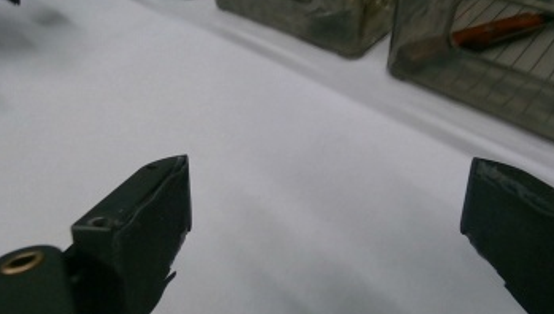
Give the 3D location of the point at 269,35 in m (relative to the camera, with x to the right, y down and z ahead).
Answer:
(-0.006, -0.092, 0.258)

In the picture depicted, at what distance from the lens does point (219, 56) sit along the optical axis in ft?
0.818

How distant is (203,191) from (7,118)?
0.530 ft

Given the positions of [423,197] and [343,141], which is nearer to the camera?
[423,197]

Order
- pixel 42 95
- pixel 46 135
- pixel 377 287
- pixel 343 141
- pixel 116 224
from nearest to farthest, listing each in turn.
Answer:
1. pixel 116 224
2. pixel 377 287
3. pixel 343 141
4. pixel 46 135
5. pixel 42 95

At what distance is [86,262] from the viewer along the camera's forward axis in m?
0.063

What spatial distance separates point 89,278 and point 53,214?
136 millimetres

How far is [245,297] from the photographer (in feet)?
0.446

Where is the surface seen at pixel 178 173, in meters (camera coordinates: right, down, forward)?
(-0.024, 0.004, 0.087)

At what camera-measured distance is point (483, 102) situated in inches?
6.89

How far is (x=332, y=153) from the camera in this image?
0.583ft

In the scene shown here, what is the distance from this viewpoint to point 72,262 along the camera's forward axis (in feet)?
0.207

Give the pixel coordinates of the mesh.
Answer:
(503, 29)

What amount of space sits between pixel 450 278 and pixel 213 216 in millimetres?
102

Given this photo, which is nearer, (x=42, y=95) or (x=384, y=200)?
(x=384, y=200)

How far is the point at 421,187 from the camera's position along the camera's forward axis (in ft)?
0.517

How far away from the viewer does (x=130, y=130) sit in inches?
8.22
